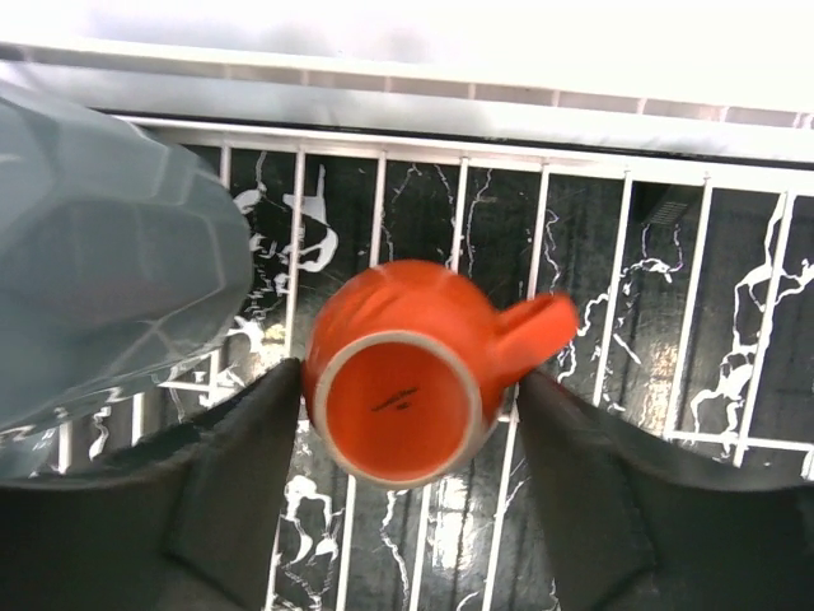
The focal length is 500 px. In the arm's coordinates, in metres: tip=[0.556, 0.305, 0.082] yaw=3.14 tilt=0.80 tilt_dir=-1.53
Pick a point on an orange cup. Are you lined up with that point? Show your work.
Orange cup: pixel (402, 382)
Where the gripper would land if lowered vertically: (406, 375)
Offset right in the image ≈ 0.000 m
Offset up in the image ≈ 0.002 m
Image right, in the arm's axes = (cos(yaw), sin(yaw)) = (cos(3.14), sin(3.14)) = (-1.000, 0.002)
Image up, in the arm's axes = (-sin(yaw), cos(yaw)) = (-0.002, -1.000)
Move = offset right × image right + offset up × image up = 0.000 × (-1.000, 0.002) + 0.002 × (-0.002, -1.000) = (0.000, -0.002) m
Target = tip + move = (0.556, 0.305) + (0.000, -0.002) = (0.556, 0.303) m
Distance to move = √(0.000² + (-0.002)²) = 0.002 m
Lined up (within 0.02 m)? 0.002 < 0.02, so yes
